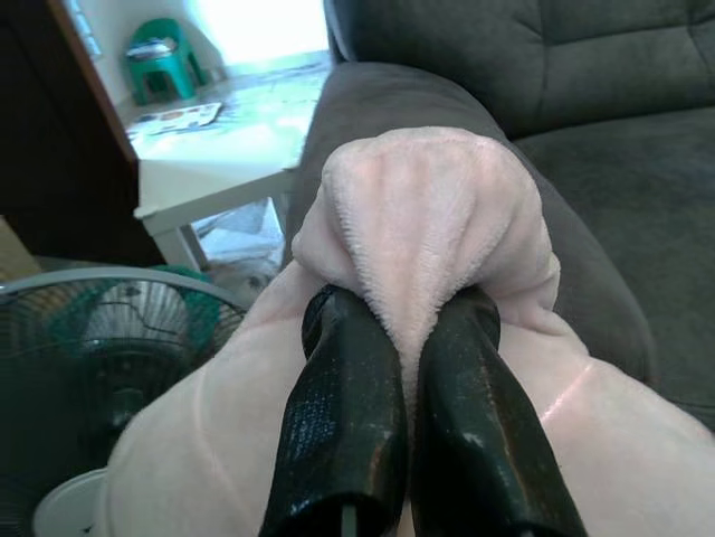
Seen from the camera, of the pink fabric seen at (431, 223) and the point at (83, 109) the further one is the point at (83, 109).
